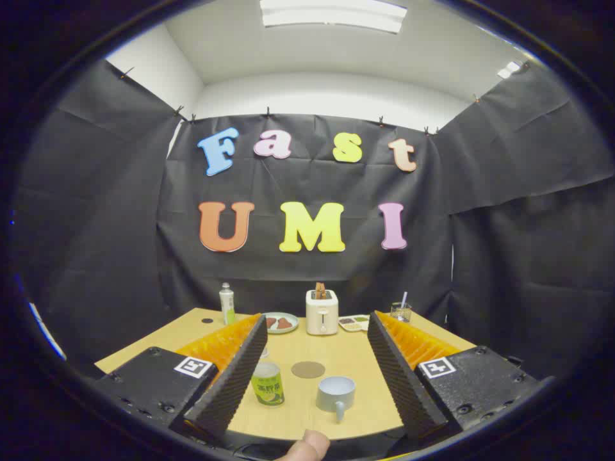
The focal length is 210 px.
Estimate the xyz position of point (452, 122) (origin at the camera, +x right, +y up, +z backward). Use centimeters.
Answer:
(100.4, 89.5, -97.7)

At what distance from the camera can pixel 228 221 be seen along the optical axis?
1.050 m

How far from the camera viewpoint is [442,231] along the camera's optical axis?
3.571 feet

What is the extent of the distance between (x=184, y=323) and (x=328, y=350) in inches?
23.56

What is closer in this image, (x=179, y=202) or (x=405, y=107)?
(x=179, y=202)

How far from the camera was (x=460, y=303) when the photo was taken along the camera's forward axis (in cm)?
91.8

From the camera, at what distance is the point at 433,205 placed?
112.6 cm

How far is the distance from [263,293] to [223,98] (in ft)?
5.225

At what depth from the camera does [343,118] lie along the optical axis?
121.1 cm

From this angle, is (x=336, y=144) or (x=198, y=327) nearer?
(x=198, y=327)

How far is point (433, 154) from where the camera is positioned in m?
1.187

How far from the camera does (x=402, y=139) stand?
121.9 cm

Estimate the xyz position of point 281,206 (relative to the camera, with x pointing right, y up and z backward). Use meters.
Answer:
(-0.139, 0.147, -1.092)

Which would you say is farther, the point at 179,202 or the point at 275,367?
the point at 179,202

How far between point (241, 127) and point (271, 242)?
2.946 ft

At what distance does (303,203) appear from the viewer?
1.104 meters

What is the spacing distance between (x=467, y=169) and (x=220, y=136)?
1.569m
